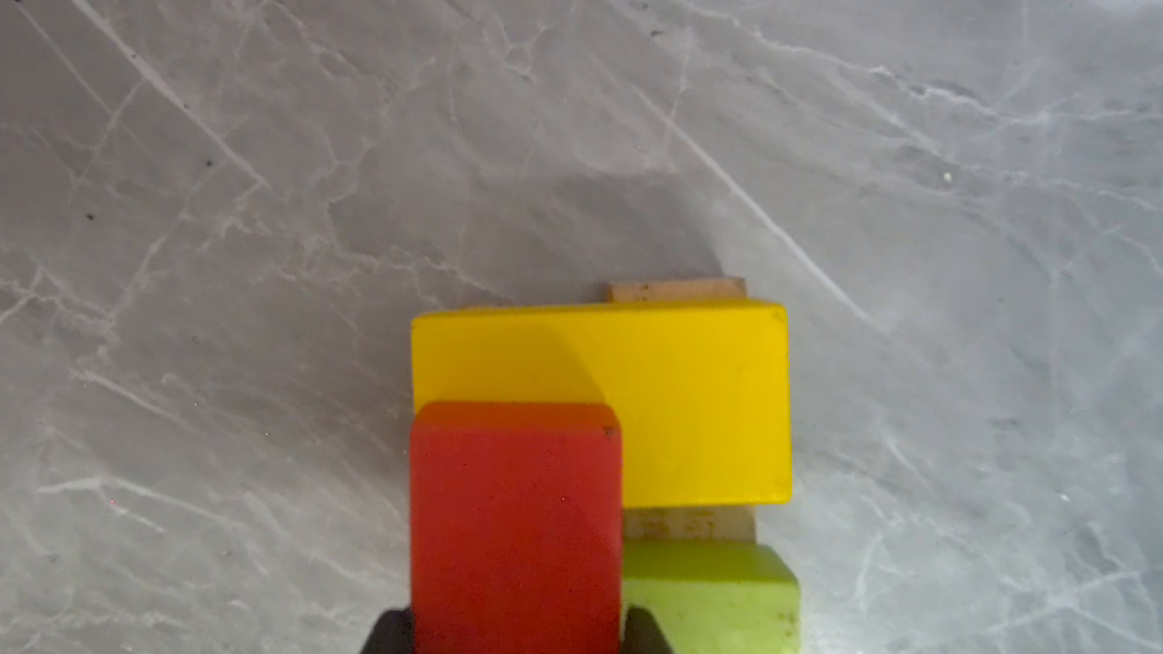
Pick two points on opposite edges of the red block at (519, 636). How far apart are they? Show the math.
Actual size ≈ 2.8 cm
Edge pixels: (414, 636), (619, 636)
Size in the image = 619 - 414 = 205 px
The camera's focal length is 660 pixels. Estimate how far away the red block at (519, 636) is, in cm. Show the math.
Distance = focal length × actual size / size in the image = 660 × 2.8 / 205 = 9.0 cm
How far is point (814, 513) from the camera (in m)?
0.135
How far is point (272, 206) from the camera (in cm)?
13.6
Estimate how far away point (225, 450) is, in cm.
13.8
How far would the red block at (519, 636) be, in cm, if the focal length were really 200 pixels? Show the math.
Distance = focal length × actual size / size in the image = 200 × 2.8 / 205 = 2.7 cm
